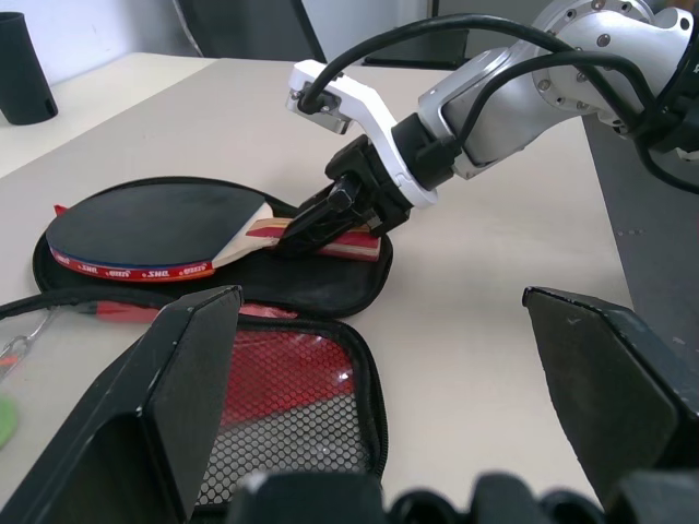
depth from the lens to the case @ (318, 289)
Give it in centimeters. 29.9
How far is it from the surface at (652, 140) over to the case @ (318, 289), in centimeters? 21.7
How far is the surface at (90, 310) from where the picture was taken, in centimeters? 29.3
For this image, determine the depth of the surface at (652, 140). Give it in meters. 0.235
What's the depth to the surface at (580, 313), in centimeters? 8.0
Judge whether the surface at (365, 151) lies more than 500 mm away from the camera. No.
